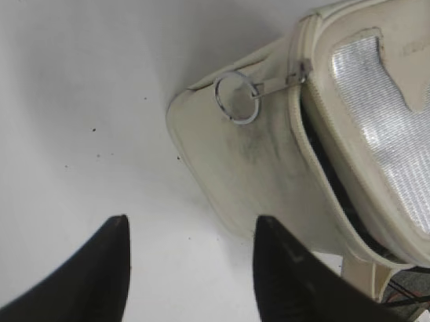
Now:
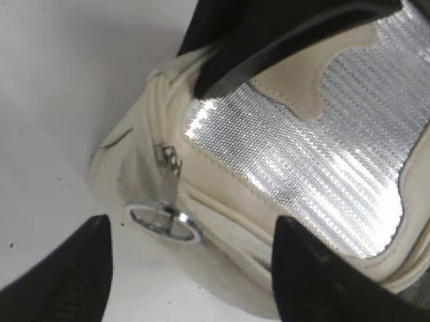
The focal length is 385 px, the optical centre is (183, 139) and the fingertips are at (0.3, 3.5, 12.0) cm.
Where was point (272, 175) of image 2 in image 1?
[379, 136]
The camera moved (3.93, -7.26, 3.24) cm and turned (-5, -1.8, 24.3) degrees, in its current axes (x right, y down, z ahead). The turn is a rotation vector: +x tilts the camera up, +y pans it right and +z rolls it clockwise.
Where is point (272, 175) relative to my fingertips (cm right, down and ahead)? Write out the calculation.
Same point in image 1: (379, 136)
Lens distortion: small
Without the rotation = (379, 136) rotated by (5, 1.8, -24.3) degrees = (371, 17)
Shift in y = 17 − 175 = -158 px
Pixels from centre = 17 − 139 = -122 px
Depth = (focal length × move down − pixels from centre × move ahead) / shift = (385 × (-7.26) − (-122) × 3.24) / (-158) = (-2795.1 − (-395.28)) / (-158) = -2399.82 / (-158) = 15.2 cm
Right of the camera = (x − centre x) × depth / focal length = (272 − 183) × 15.2 / 385 = 3.5 cm
Down from the camera = (y − centre y) × depth / focal length = (175 − 139) × 15.2 / 385 = 1.4 cm
Offset = (right, down, depth) − fingertips = (3.5, 1.4, 15.2) − (0.3, 3.5, 12.0) = (3.2, -2.1, 3.2) cm
Would the fingertips close on that exact spot? no
